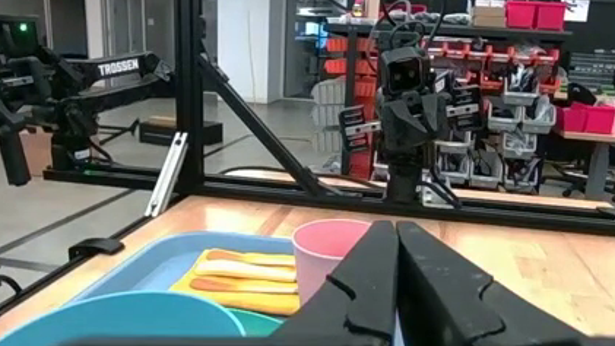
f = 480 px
Query: How far away from the viewer does the surface at (573,314) sit? Report lengths in m.
Result: roughly 0.48 m
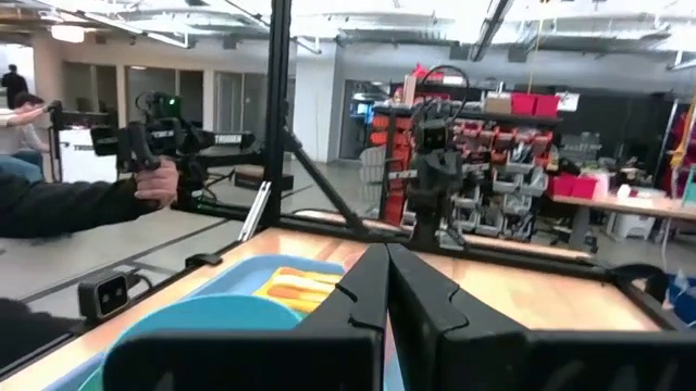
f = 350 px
Query: How far away from the viewer does the surface at (529,149) sit? Report lengths in m.
Result: roughly 2.18 m
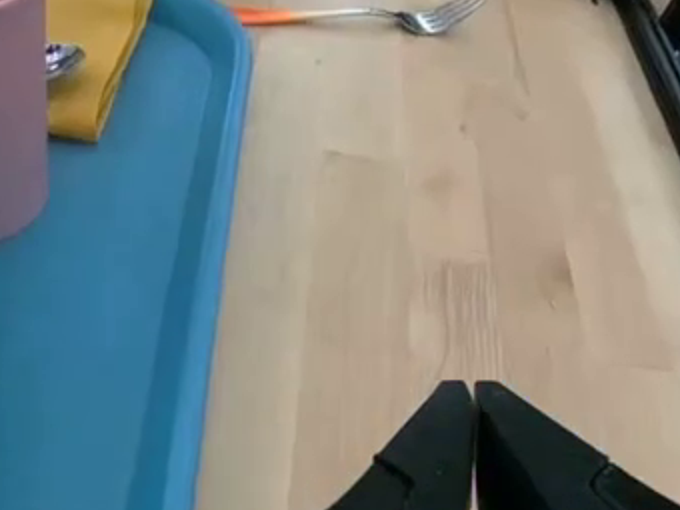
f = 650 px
Query: How far away from the viewer does the surface at (279,123) sit? Report lengths in m.
Result: roughly 0.38 m
